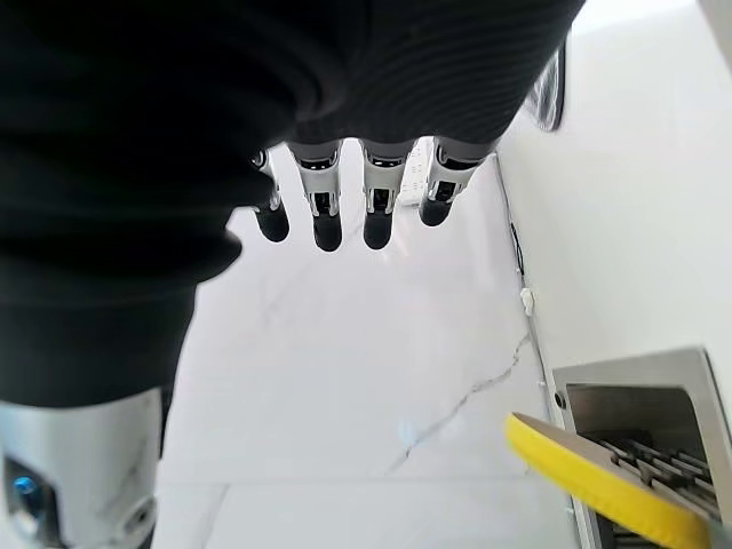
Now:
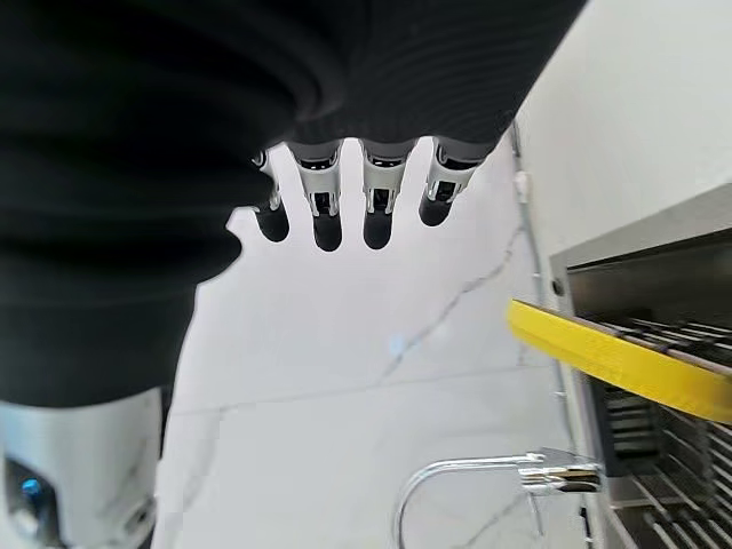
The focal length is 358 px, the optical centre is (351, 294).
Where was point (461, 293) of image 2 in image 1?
[471, 393]
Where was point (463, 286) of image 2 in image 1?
[473, 386]
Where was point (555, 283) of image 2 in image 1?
[557, 395]
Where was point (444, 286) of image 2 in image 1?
[455, 384]
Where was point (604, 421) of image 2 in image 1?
[610, 546]
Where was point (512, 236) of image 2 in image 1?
[519, 344]
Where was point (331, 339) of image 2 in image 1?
[341, 424]
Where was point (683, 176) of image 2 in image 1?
[644, 332]
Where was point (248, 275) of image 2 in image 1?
[271, 352]
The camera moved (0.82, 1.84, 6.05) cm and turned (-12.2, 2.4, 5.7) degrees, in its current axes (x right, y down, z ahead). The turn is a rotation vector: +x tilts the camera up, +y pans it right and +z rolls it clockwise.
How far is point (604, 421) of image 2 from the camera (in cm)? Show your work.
In image 1: (610, 546)
Lens distortion: small
Corrected for the turn = (610, 546) rotated by (12.2, -2.4, -5.7) degrees = (580, 419)
Disparity in x = 580 - 604 = -24 px
Pixels from centre = 580 - 351 = 229 px
Depth = (focal length * move right - pixels from centre * move ahead) / disparity = (358 * 0.82 - 229 * 6.05) / (-24) = (293.56 - 1385.45) / (-24) = -1091.89 / (-24) = 45.5 cm
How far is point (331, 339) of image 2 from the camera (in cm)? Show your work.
In image 1: (341, 424)
Lens distortion: small
Corrected for the turn = (341, 424) rotated by (12.2, -2.4, -5.7) degrees = (335, 344)
Disparity in y = 344 - 339 = 5 px, too small to triangulate
Depth by eye: about 73.9 cm
